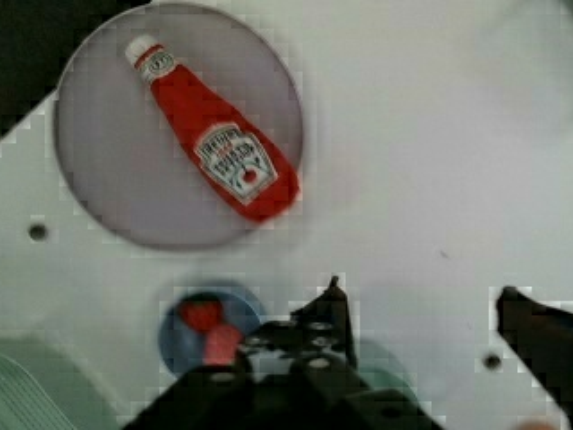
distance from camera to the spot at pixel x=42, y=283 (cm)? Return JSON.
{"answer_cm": 56.9}
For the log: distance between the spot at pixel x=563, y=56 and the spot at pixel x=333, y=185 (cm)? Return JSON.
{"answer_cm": 26.8}
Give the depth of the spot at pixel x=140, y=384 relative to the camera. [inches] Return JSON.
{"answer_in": 22.2}
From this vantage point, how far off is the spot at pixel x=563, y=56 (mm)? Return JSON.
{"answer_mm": 548}
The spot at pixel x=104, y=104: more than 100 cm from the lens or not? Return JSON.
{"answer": false}
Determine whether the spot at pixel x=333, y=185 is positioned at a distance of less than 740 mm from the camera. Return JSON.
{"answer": true}
